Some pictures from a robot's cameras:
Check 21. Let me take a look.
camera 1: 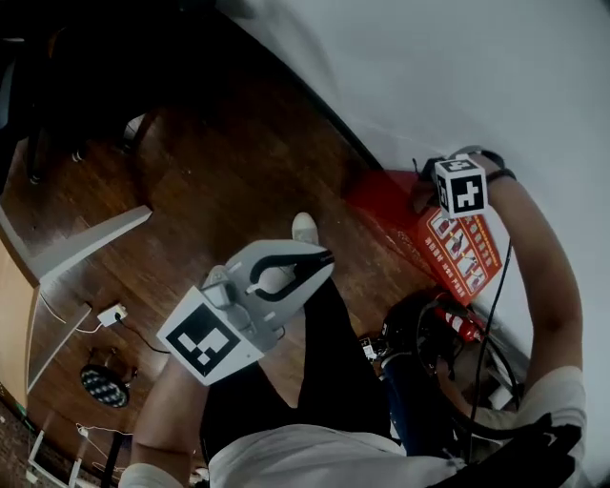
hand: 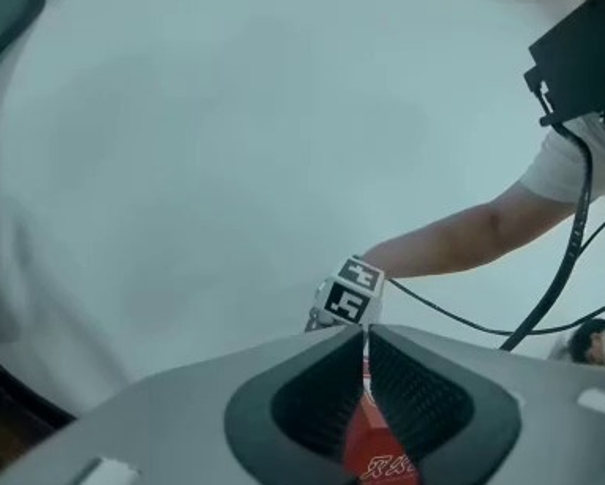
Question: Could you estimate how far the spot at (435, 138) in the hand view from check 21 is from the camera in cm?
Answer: About 46 centimetres.

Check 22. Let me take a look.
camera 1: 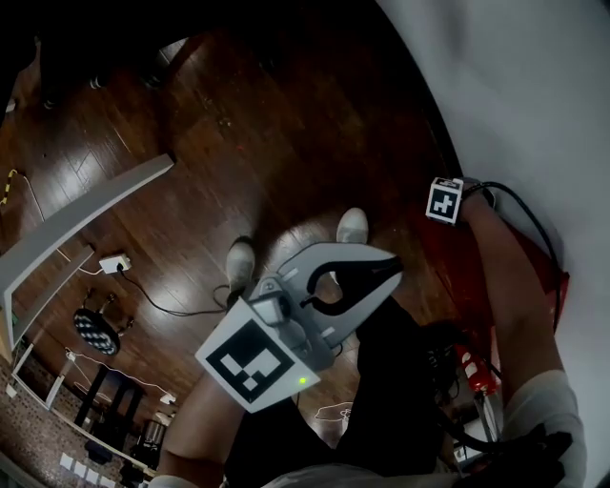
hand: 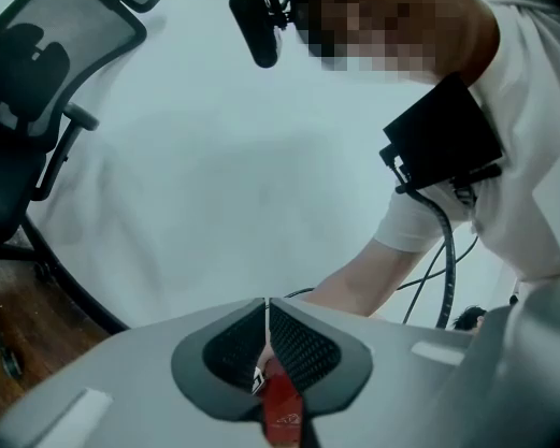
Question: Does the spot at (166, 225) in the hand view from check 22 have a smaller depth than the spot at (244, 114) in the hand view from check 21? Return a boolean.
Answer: True

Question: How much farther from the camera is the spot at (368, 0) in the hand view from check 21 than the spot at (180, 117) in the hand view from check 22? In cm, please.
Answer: 6 centimetres.

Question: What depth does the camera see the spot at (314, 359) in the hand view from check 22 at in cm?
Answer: About 7 centimetres.

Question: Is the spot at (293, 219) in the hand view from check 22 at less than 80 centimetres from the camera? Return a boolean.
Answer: True

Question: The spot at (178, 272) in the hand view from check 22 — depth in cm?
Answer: About 36 centimetres.

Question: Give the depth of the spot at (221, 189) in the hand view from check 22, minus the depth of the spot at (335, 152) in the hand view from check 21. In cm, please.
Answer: -7 centimetres.

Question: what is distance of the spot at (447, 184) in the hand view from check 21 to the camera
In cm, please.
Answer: About 48 centimetres.

